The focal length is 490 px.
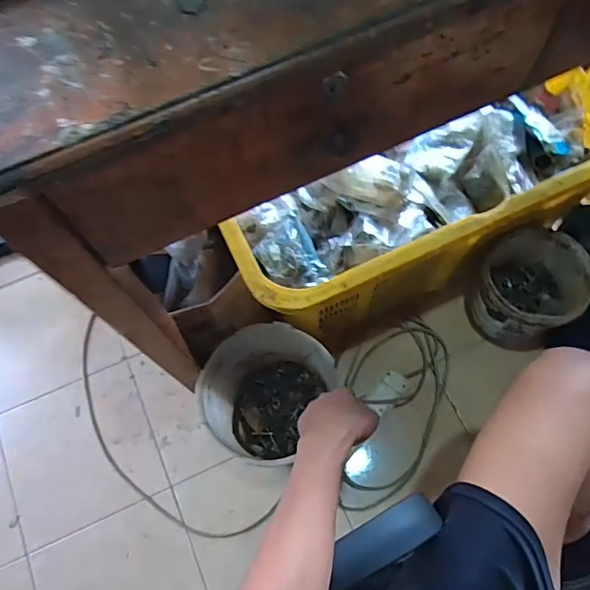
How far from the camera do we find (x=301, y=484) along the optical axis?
441 millimetres

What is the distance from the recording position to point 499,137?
955 millimetres

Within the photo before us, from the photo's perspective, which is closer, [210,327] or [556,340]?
[210,327]

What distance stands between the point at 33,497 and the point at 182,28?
40.34 inches

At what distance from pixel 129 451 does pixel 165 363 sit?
0.432 meters

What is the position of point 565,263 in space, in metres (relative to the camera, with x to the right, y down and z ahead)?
(0.583, -0.066, 1.031)

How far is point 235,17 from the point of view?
0.374 m

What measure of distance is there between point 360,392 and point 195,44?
0.794 meters

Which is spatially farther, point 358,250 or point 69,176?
point 358,250

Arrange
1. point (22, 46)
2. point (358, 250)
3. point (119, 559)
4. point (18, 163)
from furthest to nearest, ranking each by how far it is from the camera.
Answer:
point (119, 559) > point (358, 250) > point (22, 46) > point (18, 163)

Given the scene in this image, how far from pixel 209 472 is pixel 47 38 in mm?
842

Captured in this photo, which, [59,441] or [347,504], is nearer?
[347,504]

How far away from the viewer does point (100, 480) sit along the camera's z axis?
1031 mm

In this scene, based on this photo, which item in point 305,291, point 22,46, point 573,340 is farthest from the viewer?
point 573,340

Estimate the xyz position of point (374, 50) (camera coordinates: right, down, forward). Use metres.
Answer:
(0.062, -0.187, 0.387)

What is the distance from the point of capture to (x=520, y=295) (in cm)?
108.5

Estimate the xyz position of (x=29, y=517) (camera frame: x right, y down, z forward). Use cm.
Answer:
(-55.4, 46.9, 101.7)

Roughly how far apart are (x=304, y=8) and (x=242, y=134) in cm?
10.2

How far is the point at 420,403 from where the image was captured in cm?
101.7

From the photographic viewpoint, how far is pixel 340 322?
1.012 meters

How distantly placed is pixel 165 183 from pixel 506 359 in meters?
0.846

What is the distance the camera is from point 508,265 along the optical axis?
112.1 centimetres

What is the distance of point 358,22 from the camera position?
36.6cm
